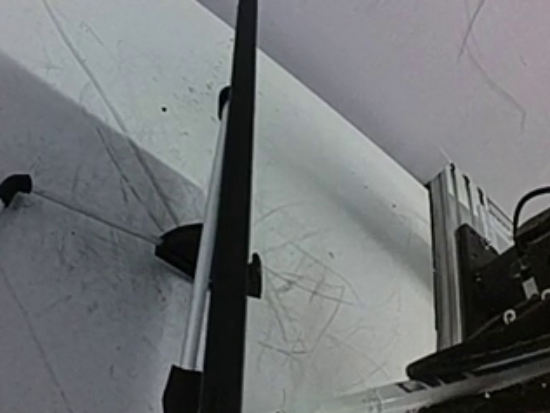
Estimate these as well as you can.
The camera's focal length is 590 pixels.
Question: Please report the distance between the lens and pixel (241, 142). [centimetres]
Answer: 12.4

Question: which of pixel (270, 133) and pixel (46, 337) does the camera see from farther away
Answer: pixel (270, 133)

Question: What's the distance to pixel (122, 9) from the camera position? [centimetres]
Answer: 50.9

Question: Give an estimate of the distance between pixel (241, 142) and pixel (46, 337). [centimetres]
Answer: 20.6

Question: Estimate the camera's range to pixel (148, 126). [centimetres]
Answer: 43.3

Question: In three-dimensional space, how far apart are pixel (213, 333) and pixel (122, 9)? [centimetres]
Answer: 48.3

